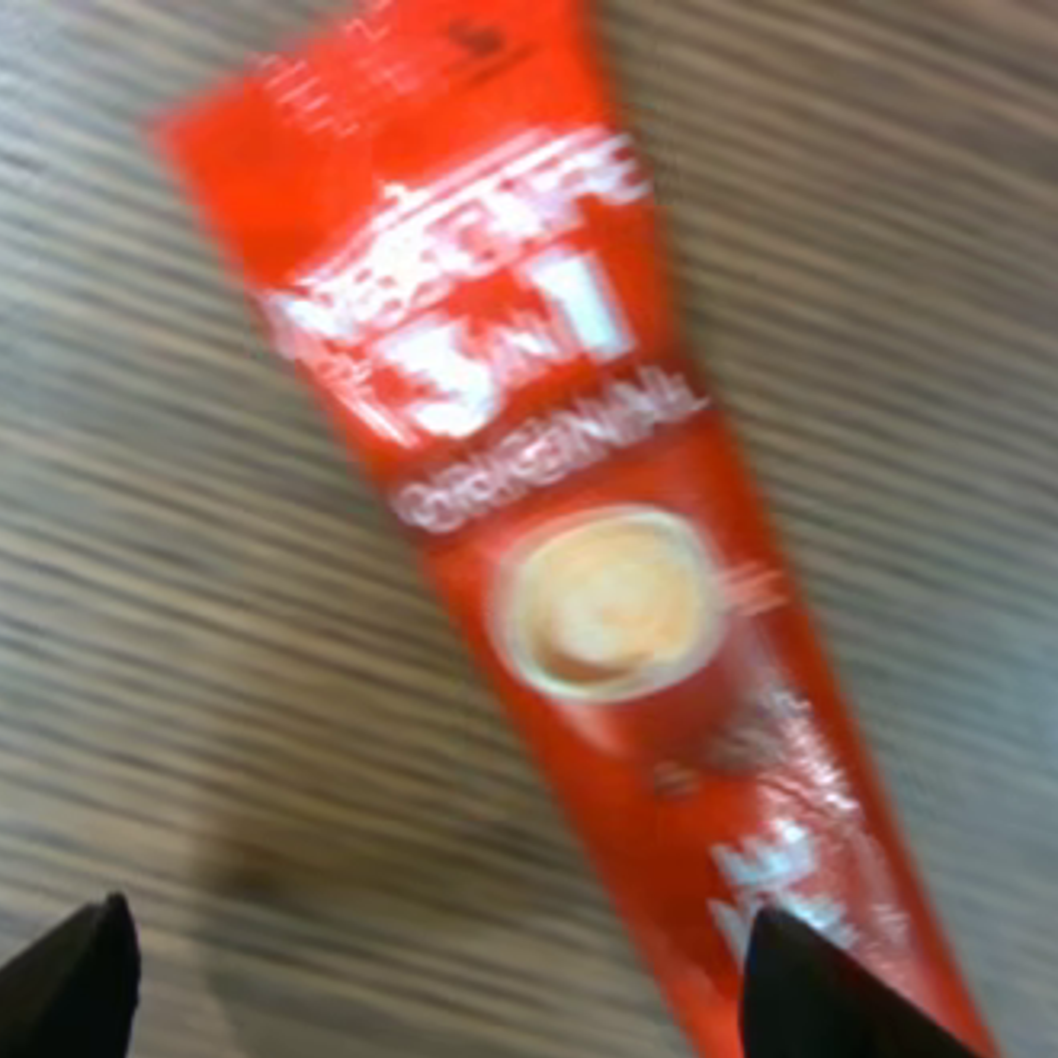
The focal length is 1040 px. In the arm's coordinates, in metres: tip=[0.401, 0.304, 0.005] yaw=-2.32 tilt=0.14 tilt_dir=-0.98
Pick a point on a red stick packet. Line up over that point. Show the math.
Red stick packet: at (418, 177)
Where the gripper would land: (434, 864)
Error right in the image: about -0.003 m
Error up in the image: about 0.067 m
Image right, in the arm's axes = (cos(yaw), sin(yaw)) = (cos(-2.32), sin(-2.32)) = (-0.681, -0.732)
Image up, in the arm's axes = (-sin(yaw), cos(yaw)) = (0.732, -0.681)
Move = error right * image right + error up * image up = -0.003 * (-0.681, -0.732) + 0.067 * (0.732, -0.681) = (0.051, -0.043) m
New position = tip + move = (0.401, 0.304) + (0.051, -0.043) = (0.452, 0.261) m
Distance to move = sqrt(0.051^2 + (-0.043)^2) = 0.067 m
Lined up before the move (within 0.02 m)? 0.067 >= 0.02, so no
